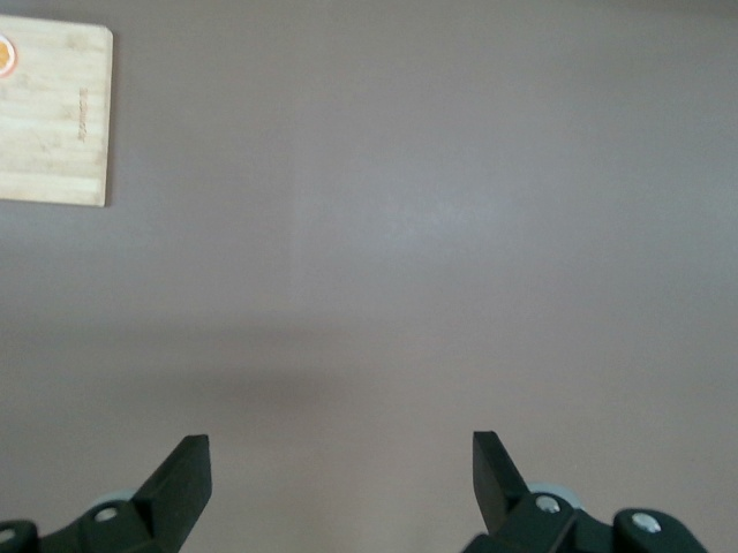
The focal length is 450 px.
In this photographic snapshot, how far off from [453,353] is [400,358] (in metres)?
0.078

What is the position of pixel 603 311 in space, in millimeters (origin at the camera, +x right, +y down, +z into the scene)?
(342, 49, 654)

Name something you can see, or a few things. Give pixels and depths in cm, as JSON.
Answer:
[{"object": "board", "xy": [52, 115], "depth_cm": 59.6}]

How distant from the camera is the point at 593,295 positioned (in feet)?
2.141

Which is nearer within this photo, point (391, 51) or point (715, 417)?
point (391, 51)

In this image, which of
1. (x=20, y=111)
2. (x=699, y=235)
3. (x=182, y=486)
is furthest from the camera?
(x=699, y=235)

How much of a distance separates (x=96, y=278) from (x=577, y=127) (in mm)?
717

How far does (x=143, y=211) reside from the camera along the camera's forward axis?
620mm

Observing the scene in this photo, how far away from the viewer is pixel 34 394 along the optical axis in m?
0.625

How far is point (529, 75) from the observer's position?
0.634 m

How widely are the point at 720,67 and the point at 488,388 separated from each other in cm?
57.7

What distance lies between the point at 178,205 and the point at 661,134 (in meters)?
0.703

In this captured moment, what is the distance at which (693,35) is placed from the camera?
25.22 inches

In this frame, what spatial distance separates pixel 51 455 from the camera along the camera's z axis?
630 millimetres

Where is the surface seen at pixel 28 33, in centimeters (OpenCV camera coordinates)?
(-45.7, -32.6, 59.0)

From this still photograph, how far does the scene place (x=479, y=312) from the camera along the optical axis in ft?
2.122

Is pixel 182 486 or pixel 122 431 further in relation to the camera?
pixel 122 431

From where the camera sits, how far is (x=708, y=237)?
65.5 centimetres
